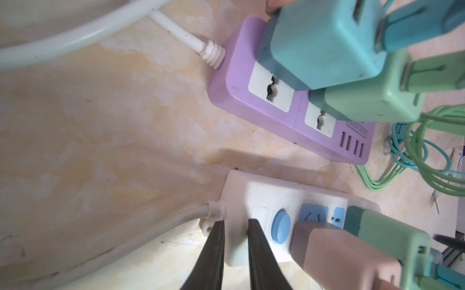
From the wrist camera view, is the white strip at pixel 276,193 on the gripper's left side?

No.

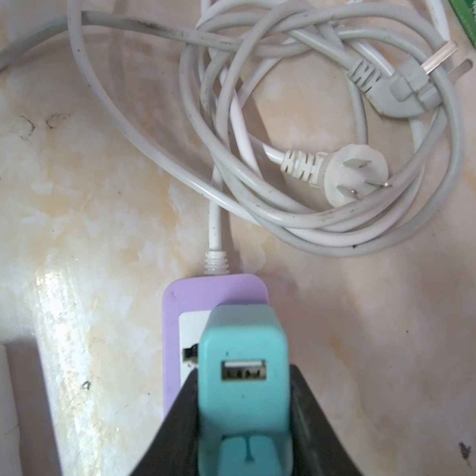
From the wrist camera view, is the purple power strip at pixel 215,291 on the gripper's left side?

Yes.

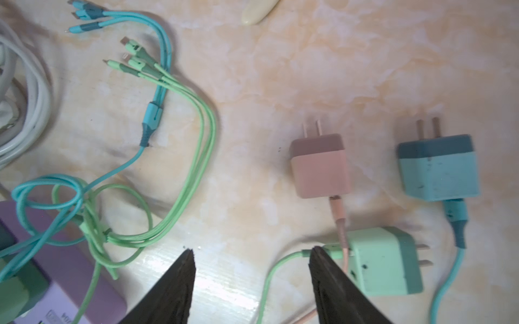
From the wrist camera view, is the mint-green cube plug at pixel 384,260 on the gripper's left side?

No.

